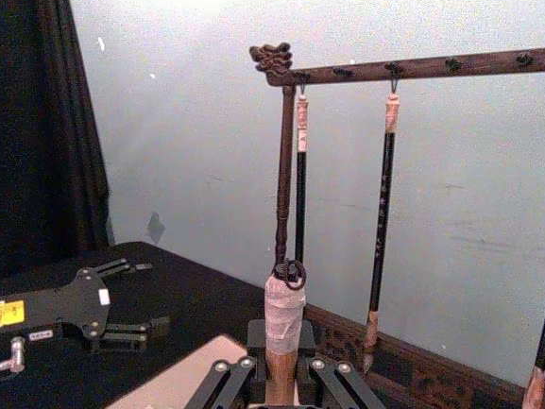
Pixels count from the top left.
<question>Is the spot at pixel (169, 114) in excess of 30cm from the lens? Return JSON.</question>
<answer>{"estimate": true}</answer>
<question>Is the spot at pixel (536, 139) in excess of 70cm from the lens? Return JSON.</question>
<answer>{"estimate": false}</answer>
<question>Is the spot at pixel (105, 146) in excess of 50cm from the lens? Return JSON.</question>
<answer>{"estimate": true}</answer>
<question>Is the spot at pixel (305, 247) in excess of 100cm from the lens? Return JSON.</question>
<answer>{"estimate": false}</answer>
